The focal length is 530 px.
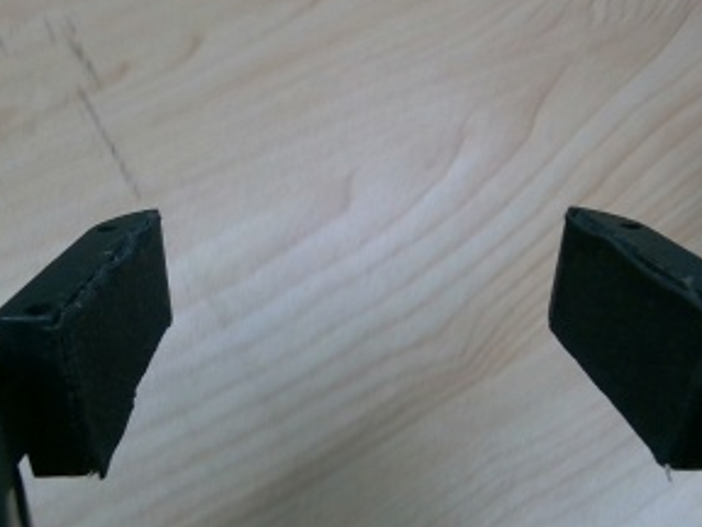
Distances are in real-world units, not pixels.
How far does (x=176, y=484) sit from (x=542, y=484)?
0.099m

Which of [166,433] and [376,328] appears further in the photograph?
[376,328]

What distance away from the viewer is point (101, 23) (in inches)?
8.67

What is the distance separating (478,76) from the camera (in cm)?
22.2

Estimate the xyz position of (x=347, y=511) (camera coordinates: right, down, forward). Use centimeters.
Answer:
(-0.1, 6.5, 14.0)

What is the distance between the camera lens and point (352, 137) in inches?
7.86

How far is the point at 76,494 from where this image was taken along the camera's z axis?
0.135 m

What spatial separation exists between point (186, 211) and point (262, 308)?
0.148 ft

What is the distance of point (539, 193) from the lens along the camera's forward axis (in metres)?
0.195

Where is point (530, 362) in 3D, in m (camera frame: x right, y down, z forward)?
(0.054, 0.030, 0.164)

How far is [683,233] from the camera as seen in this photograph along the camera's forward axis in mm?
191

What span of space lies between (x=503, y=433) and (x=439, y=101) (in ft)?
0.422

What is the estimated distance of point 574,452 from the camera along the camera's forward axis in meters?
0.152

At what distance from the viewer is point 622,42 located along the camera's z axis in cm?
24.0

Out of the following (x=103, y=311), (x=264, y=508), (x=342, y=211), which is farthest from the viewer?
(x=342, y=211)

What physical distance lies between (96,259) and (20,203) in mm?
117

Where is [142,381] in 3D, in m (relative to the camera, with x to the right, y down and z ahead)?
(-0.060, 0.034, 0.150)

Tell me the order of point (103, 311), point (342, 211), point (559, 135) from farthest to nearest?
point (559, 135), point (342, 211), point (103, 311)

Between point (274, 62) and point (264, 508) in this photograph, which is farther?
point (274, 62)

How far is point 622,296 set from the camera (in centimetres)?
8.8

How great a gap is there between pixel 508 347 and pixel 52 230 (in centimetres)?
15.2

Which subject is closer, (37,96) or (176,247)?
(176,247)

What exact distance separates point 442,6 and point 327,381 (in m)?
0.184
